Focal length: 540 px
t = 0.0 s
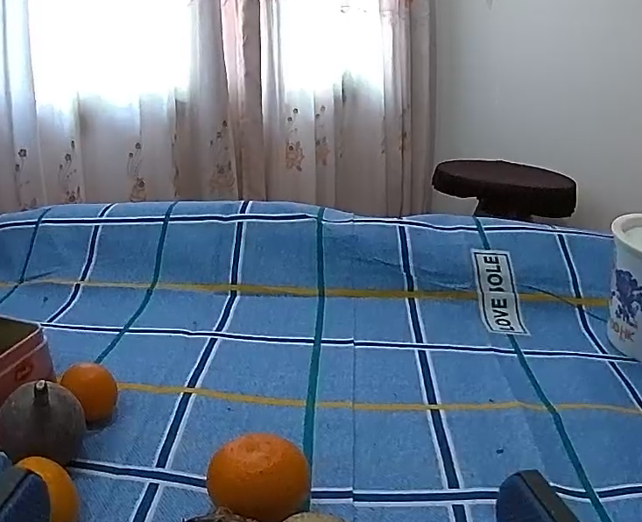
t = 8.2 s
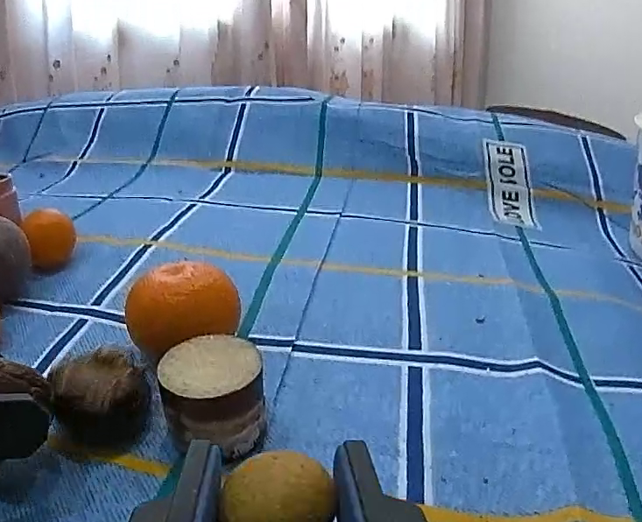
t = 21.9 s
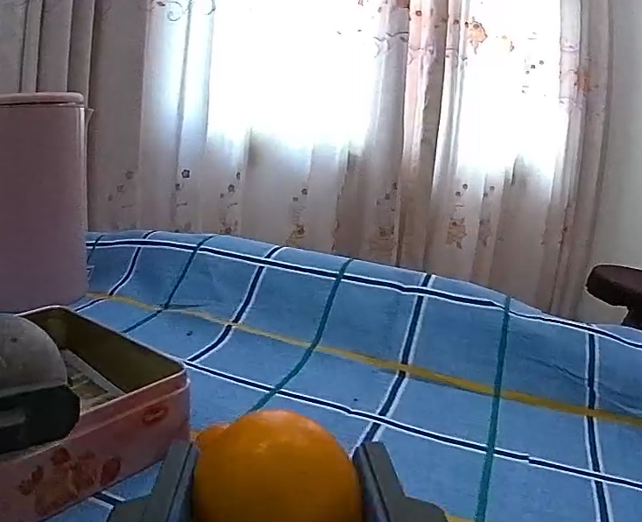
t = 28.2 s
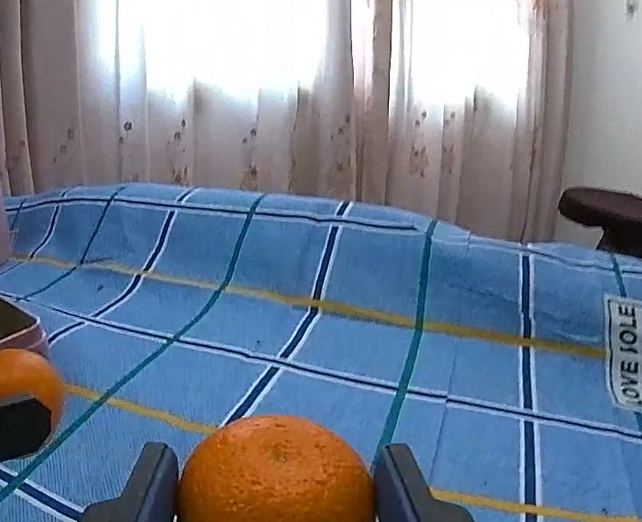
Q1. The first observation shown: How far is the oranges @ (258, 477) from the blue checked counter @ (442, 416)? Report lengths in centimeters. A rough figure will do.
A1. 13 cm

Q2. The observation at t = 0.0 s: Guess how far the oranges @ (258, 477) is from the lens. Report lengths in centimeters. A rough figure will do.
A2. 22 cm

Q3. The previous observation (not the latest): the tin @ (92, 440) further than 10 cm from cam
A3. yep

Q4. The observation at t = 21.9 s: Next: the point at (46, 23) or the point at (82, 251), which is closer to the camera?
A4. the point at (82, 251)

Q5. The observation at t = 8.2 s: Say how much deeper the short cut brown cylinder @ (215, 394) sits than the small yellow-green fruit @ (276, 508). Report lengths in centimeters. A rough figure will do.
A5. 6 cm

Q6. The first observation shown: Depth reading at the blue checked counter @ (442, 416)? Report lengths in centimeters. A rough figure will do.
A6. 31 cm

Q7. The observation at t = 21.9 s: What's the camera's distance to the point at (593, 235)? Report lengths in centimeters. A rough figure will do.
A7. 238 cm

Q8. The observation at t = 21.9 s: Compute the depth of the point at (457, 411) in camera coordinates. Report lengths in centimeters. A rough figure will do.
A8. 37 cm

